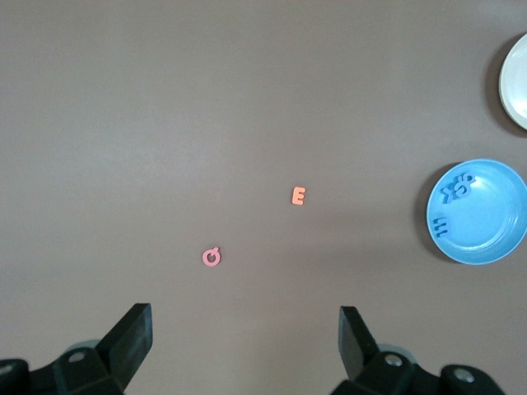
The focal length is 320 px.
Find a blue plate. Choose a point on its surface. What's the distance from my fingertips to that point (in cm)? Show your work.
Where the fingertips would meet: pixel (246, 321), depth ~ 16.4 cm
Blue plate: pixel (476, 210), depth ~ 60.7 cm
Forward = object depth - fingertip depth = 60.7 - 16.4 = 44.3 cm
Right of the fingertips ~ 41.3 cm
Down from the fingertips ~ -4.5 cm
Distance = sqrt(forward**2 + right**2 + down**2) = sqrt(44.3**2 + 41.3**2 + (-4.5)**2) = 60.7 cm
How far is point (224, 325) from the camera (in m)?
0.62
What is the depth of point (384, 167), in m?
0.60
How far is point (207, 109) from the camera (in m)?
0.59
